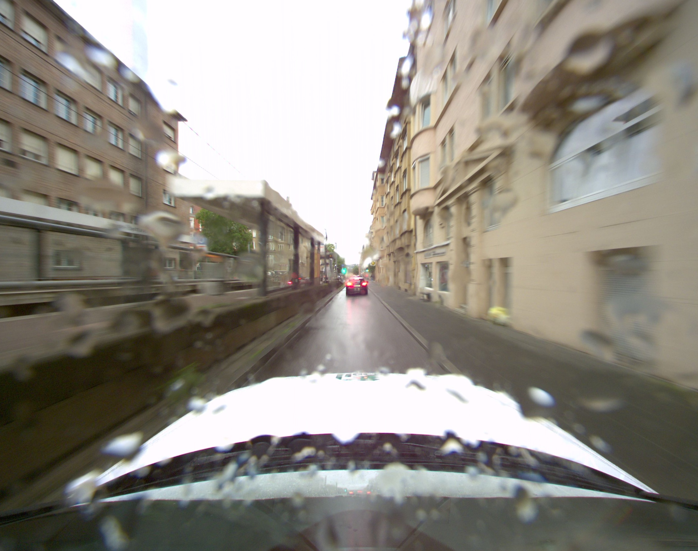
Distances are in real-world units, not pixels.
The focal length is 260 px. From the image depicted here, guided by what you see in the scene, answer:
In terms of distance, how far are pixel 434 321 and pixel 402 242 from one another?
14.7 meters

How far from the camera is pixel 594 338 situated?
4784 millimetres

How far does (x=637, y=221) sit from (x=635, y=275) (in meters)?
0.91

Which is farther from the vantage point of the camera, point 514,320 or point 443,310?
point 443,310

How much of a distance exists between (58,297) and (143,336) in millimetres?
10109

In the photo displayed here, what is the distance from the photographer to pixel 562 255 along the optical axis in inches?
210

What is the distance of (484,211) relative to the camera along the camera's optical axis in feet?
28.7

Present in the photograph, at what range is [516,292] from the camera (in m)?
6.90

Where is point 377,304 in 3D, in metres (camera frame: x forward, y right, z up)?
(13.91, 1.27, -1.60)

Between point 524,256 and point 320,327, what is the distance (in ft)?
19.1

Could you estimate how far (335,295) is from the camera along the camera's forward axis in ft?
65.9

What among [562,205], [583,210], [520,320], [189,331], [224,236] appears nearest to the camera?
[189,331]

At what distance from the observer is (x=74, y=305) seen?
998 centimetres

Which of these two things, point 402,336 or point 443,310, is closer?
point 402,336

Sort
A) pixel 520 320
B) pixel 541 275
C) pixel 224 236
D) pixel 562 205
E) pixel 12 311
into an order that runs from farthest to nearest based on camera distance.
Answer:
1. pixel 224 236
2. pixel 12 311
3. pixel 520 320
4. pixel 541 275
5. pixel 562 205

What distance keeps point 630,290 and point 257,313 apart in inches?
263

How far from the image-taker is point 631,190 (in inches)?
157

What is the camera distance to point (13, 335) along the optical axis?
2.35 meters

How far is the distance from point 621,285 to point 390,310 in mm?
7328

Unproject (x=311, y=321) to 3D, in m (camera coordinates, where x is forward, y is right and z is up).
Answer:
(8.91, -1.44, -1.59)

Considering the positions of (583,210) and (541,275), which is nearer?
(583,210)

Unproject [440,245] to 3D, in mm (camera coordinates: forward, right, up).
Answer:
(13050, 4338, 1401)

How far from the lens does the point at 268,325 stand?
21.0 ft
